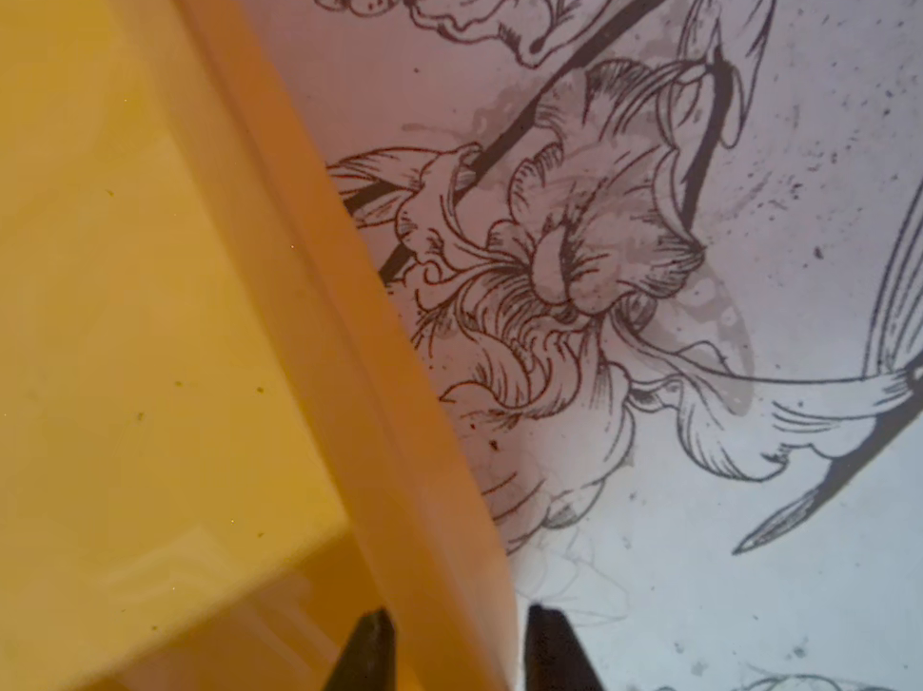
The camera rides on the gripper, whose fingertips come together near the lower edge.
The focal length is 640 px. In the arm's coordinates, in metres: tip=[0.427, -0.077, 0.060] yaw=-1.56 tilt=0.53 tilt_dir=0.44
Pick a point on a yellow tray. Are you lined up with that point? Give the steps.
Yellow tray: pixel (8, 446)
Where the gripper would land: (515, 533)
Gap right in the image ≈ -0.130 m
Gap up in the image ≈ 0.012 m
Image right, in the arm's axes = (cos(yaw), sin(yaw)) = (cos(-1.56), sin(-1.56)) = (0.011, -1.000)
Image up, in the arm's axes = (-sin(yaw), cos(yaw)) = (1.000, 0.011)
Move = gap right * image right + gap up * image up = -0.130 * (0.011, -1.000) + 0.012 * (1.000, 0.011) = (0.011, 0.130) m
New position = tip + move = (0.427, -0.077) + (0.011, 0.130) = (0.438, 0.053) m
Distance to move = sqrt(0.011^2 + 0.130^2) = 0.130 m
Lined up (within 0.02 m)? 0.130 >= 0.02, so no
